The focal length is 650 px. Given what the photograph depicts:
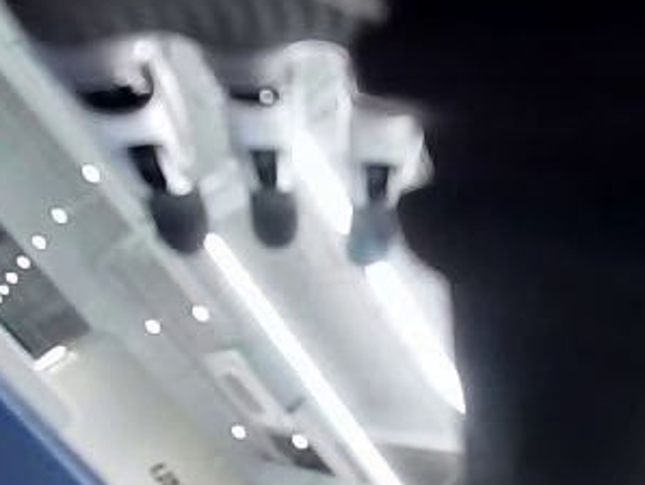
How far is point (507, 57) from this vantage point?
5.1 centimetres

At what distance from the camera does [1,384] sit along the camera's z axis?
0.111 metres

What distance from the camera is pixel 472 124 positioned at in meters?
0.053

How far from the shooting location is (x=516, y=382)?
5.1 centimetres

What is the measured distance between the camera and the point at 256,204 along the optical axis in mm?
157

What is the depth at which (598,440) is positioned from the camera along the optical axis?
4.8 centimetres

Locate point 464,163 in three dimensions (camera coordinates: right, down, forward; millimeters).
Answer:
(11, -6, 53)

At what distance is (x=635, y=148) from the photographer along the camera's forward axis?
1.83 inches

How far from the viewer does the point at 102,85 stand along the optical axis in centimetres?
9.8

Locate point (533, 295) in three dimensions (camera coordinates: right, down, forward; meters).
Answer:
(0.016, 0.004, 0.049)

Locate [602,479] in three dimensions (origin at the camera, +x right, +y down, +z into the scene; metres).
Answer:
(0.023, 0.019, 0.049)

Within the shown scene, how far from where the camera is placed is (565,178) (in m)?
0.048
